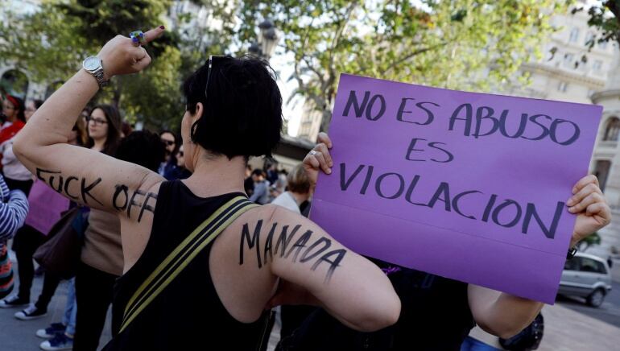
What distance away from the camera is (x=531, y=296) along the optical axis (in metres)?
1.45

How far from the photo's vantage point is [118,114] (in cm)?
408

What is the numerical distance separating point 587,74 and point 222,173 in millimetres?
65261

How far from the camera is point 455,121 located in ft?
5.41

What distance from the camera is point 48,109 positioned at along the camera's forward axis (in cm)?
143

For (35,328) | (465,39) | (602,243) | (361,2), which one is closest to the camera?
(35,328)

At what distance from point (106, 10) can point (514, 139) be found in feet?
74.9

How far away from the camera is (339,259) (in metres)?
1.22

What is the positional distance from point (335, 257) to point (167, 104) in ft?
95.4

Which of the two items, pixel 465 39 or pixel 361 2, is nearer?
pixel 361 2

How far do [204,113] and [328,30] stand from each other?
13.5m

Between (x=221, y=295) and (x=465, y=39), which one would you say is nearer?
(x=221, y=295)

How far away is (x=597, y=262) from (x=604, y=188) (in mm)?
23586

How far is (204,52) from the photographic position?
96.3 feet

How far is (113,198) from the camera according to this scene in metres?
1.46

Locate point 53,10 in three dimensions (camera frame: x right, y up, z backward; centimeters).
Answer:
(-1352, 872, -2683)

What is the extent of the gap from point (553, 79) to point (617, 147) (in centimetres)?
2565

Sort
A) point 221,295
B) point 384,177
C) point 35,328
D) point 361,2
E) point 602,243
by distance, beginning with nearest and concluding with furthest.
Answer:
point 221,295
point 384,177
point 35,328
point 361,2
point 602,243

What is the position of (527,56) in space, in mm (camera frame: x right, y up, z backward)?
(6193, 3389, -14523)

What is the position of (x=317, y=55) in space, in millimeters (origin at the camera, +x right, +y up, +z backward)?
(217, 3396, -14453)

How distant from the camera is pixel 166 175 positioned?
5.71 metres

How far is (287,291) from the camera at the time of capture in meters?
1.53
